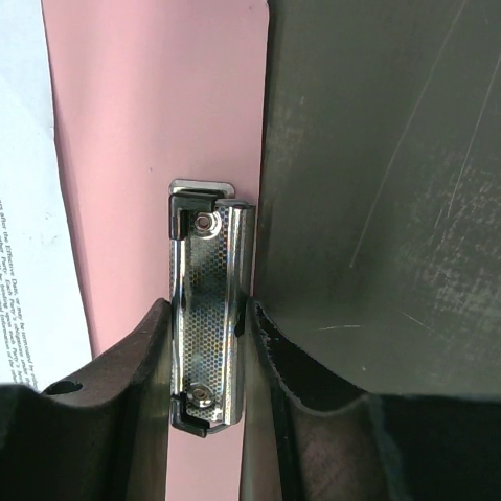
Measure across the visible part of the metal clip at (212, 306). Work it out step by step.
Real span ≈ 9.7 cm
Opposite edges: (212, 182), (212, 432)
Span in the image = 432 − 182 = 250 px
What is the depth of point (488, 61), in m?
0.105
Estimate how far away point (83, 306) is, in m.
0.186
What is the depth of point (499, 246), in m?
0.117
